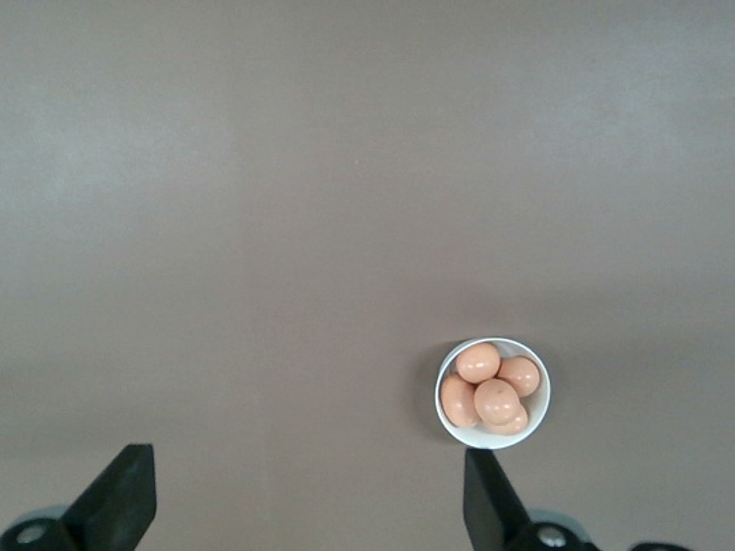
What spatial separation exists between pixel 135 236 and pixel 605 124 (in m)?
0.509

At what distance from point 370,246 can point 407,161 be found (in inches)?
3.85

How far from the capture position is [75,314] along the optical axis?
557 millimetres

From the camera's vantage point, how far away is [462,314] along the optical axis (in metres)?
0.577

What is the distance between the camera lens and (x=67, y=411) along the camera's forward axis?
57.1cm

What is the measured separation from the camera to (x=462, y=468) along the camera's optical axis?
60.1 centimetres

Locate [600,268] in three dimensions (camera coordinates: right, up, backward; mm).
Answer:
(252, 8, -577)

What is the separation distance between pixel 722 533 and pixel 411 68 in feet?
2.075

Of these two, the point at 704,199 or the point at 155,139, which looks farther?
the point at 704,199

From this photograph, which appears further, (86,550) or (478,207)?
(478,207)

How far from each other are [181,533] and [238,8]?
22.74 inches

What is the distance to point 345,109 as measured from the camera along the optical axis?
0.541 metres

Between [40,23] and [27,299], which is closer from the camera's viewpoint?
[40,23]

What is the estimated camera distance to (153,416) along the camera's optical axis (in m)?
0.576

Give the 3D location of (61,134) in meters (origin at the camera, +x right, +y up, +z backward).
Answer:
(-0.317, 0.147, -0.530)

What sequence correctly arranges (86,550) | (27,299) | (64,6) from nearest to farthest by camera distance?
(86,550) < (64,6) < (27,299)

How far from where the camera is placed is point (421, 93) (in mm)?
543

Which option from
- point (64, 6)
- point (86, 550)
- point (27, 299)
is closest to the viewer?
point (86, 550)

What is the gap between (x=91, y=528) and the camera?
112mm

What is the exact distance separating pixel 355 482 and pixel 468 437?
0.144 meters

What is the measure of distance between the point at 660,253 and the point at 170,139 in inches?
21.12

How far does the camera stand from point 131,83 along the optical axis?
0.526 m

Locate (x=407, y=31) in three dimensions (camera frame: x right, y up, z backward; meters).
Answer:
(0.041, 0.249, -0.533)
